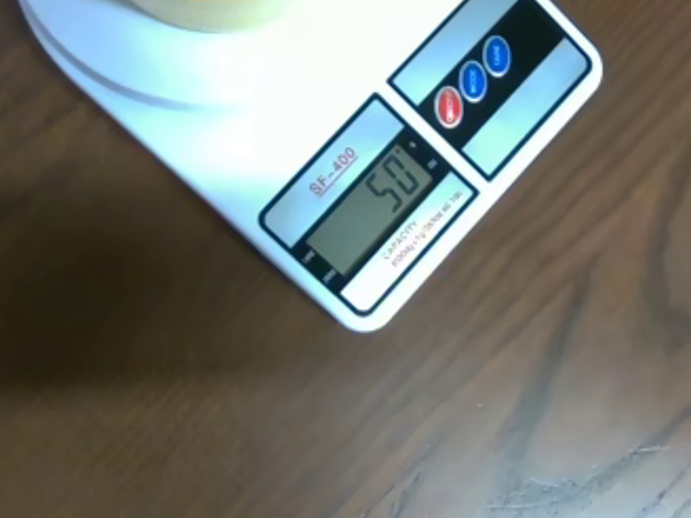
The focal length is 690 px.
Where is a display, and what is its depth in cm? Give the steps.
Location: (382, 196)
Endpoints: (325, 260), (416, 161)
Apparent size = sqrt((416 - 325)^2 + (260 - 161)^2) = 134 px
Actual size ≈ 5.2 cm
Depth = focal length * actual size / apparent size = 690 * 5.2 / 134 = 26.8 cm
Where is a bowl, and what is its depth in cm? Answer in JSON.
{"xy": [237, 7], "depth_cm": 21.0}
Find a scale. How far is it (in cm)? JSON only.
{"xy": [350, 121], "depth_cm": 26.0}
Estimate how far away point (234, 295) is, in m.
0.272
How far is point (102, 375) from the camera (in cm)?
26.5
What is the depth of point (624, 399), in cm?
28.1
